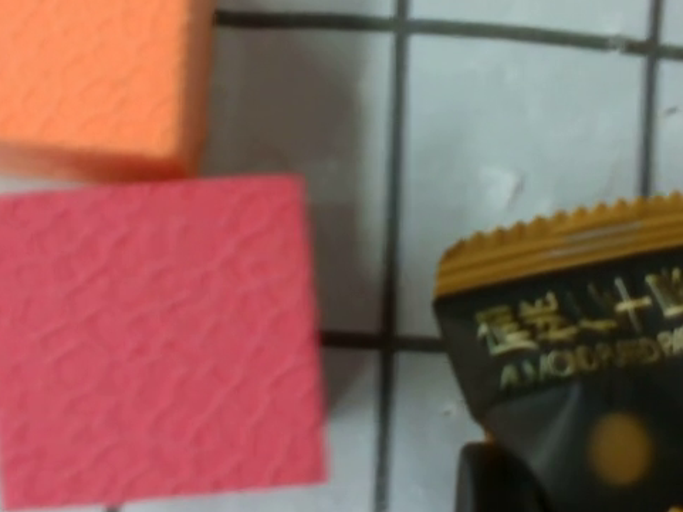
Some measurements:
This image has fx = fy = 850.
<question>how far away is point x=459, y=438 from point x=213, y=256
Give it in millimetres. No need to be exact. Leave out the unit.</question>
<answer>58</answer>
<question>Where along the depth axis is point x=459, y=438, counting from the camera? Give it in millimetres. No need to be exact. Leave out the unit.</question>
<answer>129</answer>
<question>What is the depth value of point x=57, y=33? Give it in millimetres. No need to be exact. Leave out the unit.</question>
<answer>90</answer>
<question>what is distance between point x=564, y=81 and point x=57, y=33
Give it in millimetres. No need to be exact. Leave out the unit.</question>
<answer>77</answer>
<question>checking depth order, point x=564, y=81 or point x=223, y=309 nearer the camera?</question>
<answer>point x=223, y=309</answer>
